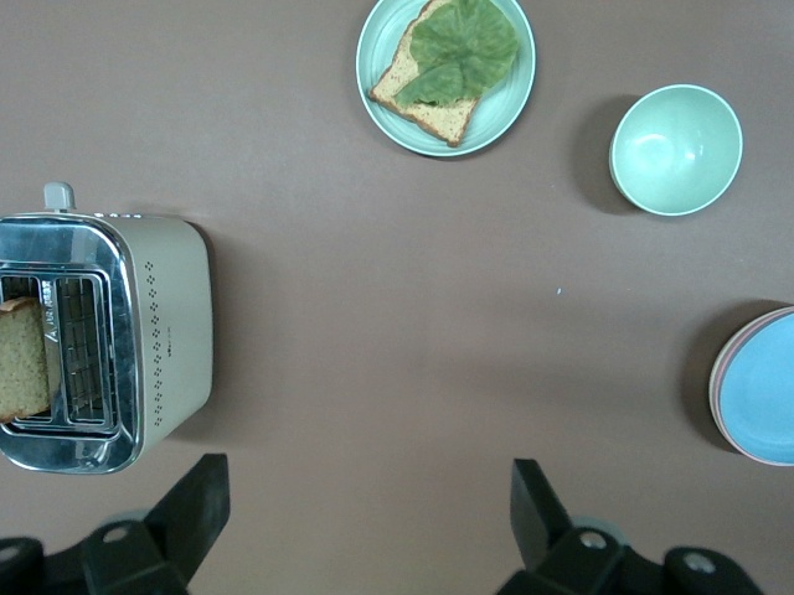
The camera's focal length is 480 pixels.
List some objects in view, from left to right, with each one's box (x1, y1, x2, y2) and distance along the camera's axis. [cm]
1. bread slice: [0, 298, 50, 424], 44.6 cm
2. silver toaster: [0, 182, 212, 474], 44.0 cm
3. blue plate: [356, 0, 536, 157], 54.9 cm
4. bread slice: [368, 0, 479, 148], 55.2 cm
5. green lettuce leaf: [396, 0, 519, 105], 53.2 cm
6. mint green bowl: [609, 84, 743, 216], 53.9 cm
7. blue plate: [712, 314, 794, 465], 56.5 cm

